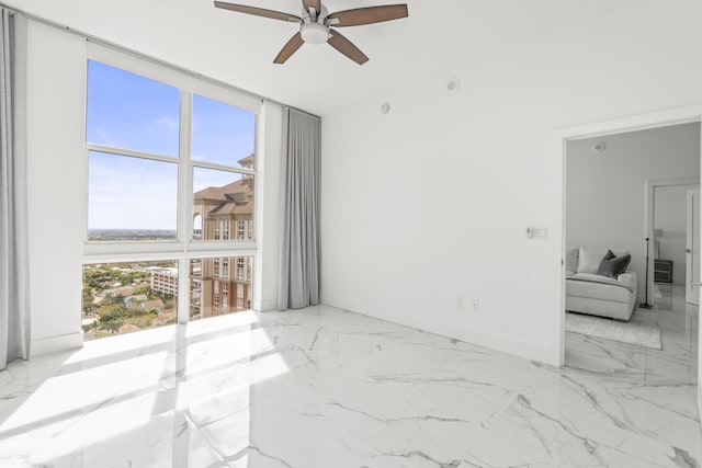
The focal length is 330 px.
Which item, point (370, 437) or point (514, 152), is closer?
point (370, 437)

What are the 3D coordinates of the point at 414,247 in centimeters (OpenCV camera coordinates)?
(72, 15, 379)

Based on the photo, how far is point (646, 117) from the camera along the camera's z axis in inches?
94.3

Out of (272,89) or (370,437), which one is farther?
(272,89)

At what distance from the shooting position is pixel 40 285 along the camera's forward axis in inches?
109

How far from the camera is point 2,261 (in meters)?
2.52

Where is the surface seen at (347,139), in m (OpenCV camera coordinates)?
(-0.05, -1.28, 4.52)

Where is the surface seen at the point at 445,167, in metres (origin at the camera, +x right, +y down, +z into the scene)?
(1.00, -0.70, 3.51)

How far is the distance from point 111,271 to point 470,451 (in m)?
3.45

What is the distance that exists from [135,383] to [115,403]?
291 millimetres

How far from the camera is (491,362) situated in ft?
9.31

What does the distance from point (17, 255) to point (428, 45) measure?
382 cm

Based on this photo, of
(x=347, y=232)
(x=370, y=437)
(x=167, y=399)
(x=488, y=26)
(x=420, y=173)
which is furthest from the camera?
(x=347, y=232)

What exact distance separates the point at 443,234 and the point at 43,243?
143 inches

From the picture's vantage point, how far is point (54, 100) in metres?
2.82

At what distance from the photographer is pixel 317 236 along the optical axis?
479 centimetres

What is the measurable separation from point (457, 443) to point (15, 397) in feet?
9.03

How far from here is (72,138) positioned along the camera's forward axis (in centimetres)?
293

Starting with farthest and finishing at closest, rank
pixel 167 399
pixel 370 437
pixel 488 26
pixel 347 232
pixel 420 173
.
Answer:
pixel 347 232, pixel 420 173, pixel 488 26, pixel 167 399, pixel 370 437

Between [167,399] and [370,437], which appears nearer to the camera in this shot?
[370,437]

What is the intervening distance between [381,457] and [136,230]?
3.14 metres

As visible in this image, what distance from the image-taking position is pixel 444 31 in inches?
110

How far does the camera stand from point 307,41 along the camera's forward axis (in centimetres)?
242
